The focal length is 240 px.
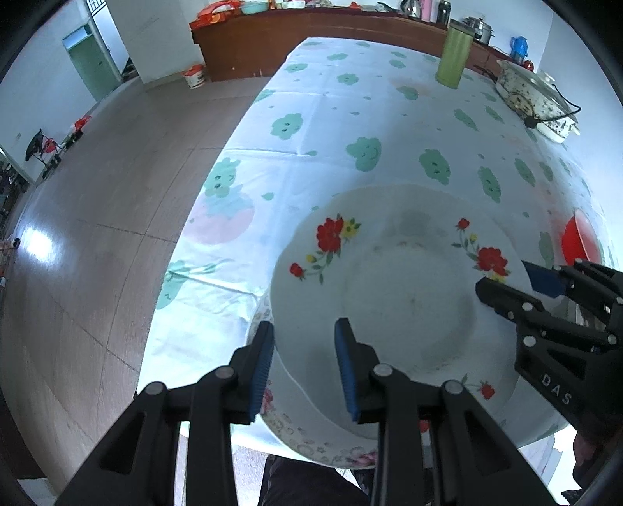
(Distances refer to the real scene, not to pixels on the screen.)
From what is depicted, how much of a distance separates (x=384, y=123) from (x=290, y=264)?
0.285 m

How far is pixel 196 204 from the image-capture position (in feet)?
0.847

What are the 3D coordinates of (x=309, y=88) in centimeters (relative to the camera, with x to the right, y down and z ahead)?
(0.9, -31.8, 34.1)

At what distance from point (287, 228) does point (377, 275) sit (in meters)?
0.111

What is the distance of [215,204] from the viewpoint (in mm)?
256

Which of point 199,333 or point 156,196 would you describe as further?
point 156,196

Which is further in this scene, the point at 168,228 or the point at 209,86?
the point at 209,86

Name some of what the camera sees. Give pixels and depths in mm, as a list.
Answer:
- flowered plate [397,296]: 154 mm

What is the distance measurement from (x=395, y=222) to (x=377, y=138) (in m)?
0.182

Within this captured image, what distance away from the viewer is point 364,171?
0.847ft

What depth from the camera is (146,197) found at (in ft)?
4.470

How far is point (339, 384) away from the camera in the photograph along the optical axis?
0.120m

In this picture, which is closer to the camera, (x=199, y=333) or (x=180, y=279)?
(x=199, y=333)

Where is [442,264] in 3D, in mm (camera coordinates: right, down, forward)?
(104, -2, 159)

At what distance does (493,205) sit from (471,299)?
0.189m

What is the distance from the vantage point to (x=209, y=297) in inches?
8.51

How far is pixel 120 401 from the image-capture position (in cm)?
89.1

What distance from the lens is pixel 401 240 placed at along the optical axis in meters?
0.170
